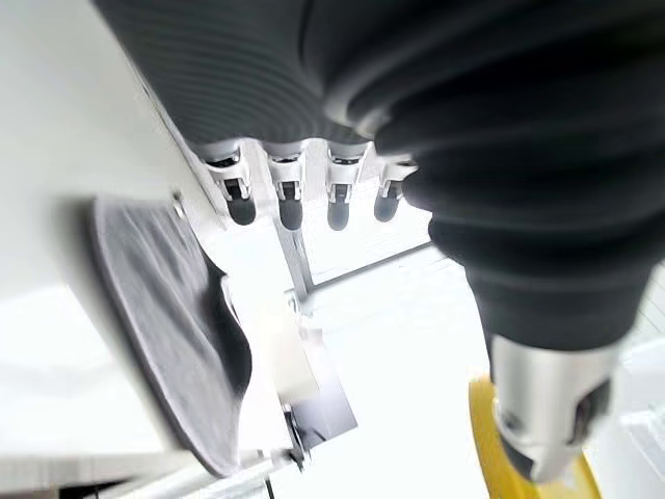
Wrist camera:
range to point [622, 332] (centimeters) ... 7
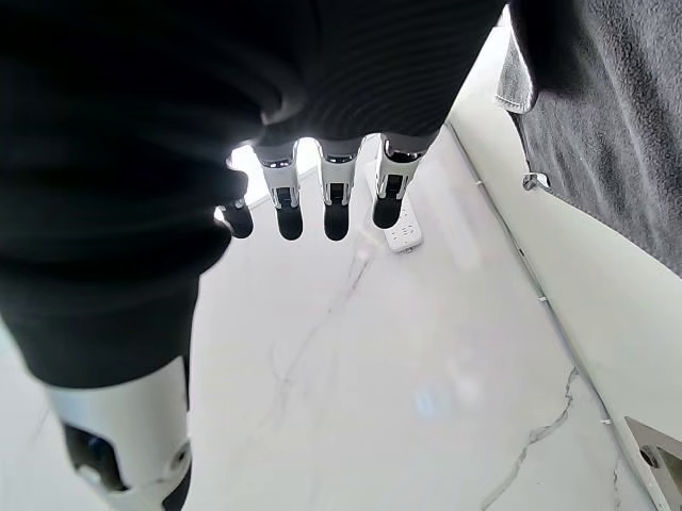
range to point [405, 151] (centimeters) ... 14
